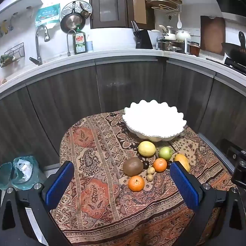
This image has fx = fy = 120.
From the lens, the green apple seen at (165, 153) is about 0.37 m away.
Of the white scalloped bowl seen at (154, 121) and the patterned cloth seen at (93, 147), the one sitting further away is the white scalloped bowl.
The distance between the lens and the spot at (111, 187) is 0.31 m.
The camera is separated from the dark plum seen at (145, 164) by 0.36 m.
The camera is separated from the spot at (86, 78) by 0.58 m.
The photo places the spot at (93, 224) at a depth of 0.21 m.
